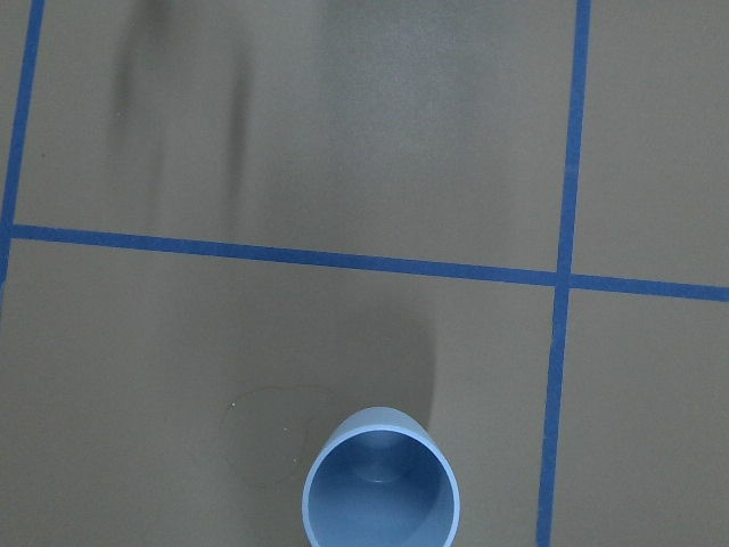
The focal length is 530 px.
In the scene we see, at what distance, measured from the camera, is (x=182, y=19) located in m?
0.390

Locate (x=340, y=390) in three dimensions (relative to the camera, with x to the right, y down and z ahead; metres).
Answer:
(-0.018, 0.085, 0.375)

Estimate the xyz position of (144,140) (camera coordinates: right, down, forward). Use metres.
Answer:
(-0.162, -0.096, 0.386)

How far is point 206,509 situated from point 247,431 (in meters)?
0.062

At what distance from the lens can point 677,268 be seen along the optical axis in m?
0.374

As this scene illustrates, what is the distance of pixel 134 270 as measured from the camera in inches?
15.03

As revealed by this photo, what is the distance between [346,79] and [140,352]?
9.80 inches

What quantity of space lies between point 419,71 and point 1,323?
1.168ft

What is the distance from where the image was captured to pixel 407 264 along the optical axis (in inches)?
14.88

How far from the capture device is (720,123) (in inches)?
14.91

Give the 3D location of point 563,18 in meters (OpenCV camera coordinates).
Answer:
(0.146, -0.186, 0.385)

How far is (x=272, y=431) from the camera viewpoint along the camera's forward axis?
375 mm

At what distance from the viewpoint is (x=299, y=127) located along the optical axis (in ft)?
1.262

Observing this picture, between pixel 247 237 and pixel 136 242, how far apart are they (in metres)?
0.081

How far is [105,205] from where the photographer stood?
0.384m

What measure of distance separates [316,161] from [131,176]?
13.6 cm

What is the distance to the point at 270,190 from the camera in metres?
0.383

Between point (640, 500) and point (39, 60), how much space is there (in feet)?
1.775
